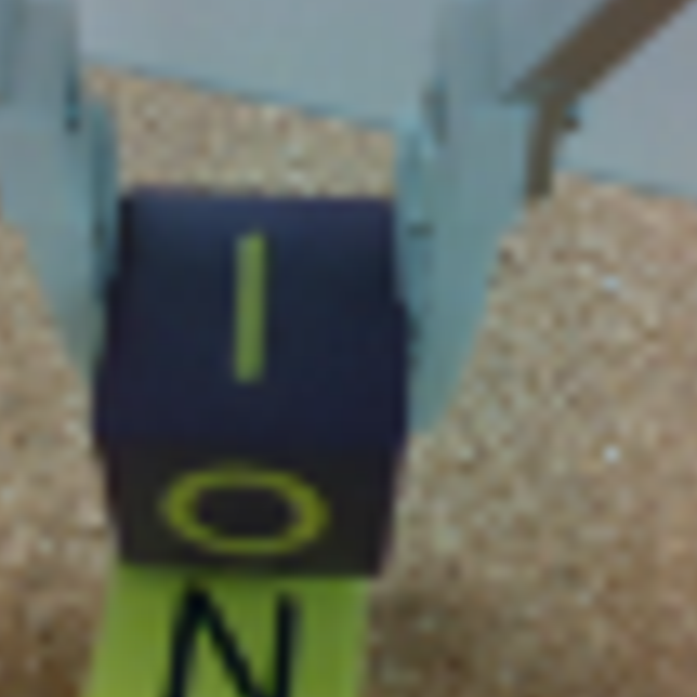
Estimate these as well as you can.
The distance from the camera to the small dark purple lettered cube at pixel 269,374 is 168 mm.
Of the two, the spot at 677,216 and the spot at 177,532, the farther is the spot at 677,216.
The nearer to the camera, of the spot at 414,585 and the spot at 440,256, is the spot at 440,256.
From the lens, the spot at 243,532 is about 187 mm away.
